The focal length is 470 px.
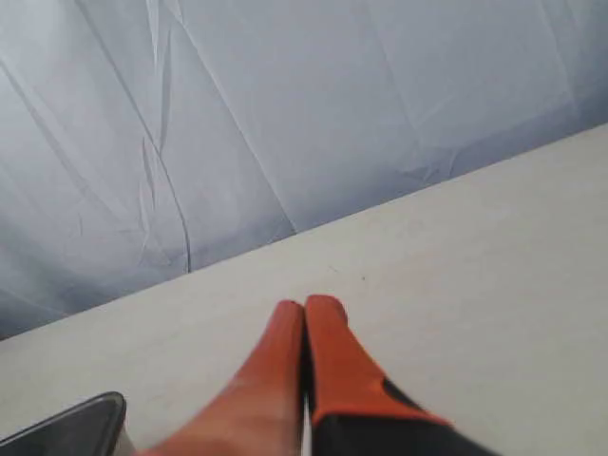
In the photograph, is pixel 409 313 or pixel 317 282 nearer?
pixel 409 313

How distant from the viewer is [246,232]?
836mm

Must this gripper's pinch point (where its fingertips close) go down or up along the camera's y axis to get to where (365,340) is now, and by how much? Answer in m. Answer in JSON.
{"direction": "down", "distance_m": 0.097}

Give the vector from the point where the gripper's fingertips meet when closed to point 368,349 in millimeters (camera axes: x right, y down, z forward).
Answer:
(61, 102, 331)

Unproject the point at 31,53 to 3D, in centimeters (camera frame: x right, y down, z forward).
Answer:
(-40.9, -23.3, 71.4)

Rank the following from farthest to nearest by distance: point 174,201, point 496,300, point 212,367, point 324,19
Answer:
point 174,201 > point 324,19 > point 212,367 > point 496,300

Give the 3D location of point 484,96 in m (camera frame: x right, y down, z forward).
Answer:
(0.269, -0.165, 0.695)

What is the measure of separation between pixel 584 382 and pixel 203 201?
0.622m

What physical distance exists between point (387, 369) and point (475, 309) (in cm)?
10.1

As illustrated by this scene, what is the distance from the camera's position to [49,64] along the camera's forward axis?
2.359 feet

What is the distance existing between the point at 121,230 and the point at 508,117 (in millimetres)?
683

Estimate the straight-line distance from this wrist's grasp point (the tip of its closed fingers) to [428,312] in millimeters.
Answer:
369

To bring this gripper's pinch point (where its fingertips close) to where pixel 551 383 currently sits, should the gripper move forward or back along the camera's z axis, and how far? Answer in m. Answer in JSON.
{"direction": "forward", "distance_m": 0.223}

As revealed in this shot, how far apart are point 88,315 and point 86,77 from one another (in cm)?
41.2

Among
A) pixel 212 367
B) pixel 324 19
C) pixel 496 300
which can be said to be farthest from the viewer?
pixel 324 19

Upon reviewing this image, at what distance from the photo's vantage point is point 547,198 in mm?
549

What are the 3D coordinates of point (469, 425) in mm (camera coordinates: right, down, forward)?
(120, 156, 339)

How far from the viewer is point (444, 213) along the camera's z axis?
617 mm

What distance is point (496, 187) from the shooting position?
61.8 centimetres

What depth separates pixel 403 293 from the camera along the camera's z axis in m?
0.505

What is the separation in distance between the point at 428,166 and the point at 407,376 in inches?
16.65

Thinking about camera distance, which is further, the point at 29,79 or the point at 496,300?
the point at 29,79

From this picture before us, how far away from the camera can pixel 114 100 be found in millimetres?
737

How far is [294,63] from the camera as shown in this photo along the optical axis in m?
0.684

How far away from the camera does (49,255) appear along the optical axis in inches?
35.66

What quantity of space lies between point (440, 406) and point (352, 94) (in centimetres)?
46.7

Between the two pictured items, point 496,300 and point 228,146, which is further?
point 228,146
